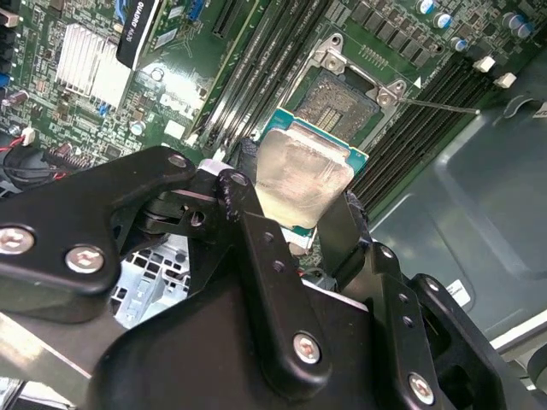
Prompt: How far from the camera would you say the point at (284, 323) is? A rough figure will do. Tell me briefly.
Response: 64mm, roughly.

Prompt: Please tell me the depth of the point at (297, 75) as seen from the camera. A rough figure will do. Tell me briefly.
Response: Approximately 232mm.

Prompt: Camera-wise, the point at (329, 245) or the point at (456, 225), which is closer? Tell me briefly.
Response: I'd say the point at (329, 245).

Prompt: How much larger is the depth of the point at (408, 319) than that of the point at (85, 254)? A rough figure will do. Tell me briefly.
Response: The point at (408, 319) sits 26mm further back.

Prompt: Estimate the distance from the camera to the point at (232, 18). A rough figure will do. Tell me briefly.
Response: Looks like 213mm.

